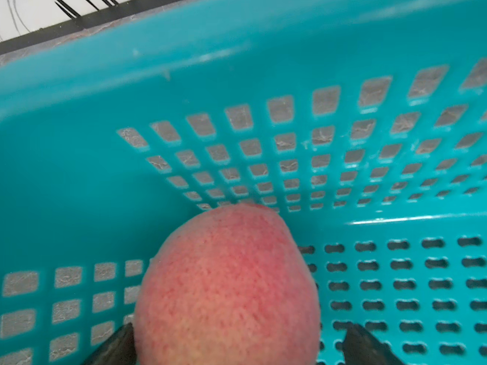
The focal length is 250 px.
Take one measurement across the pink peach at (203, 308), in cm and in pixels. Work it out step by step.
Real size ≈ 6.1 cm
Edge pixels: (135, 308), (319, 308)
Apparent size = 319 - 135 = 184 px
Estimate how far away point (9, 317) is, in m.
0.074
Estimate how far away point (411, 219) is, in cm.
12.5
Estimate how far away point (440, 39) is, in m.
0.047
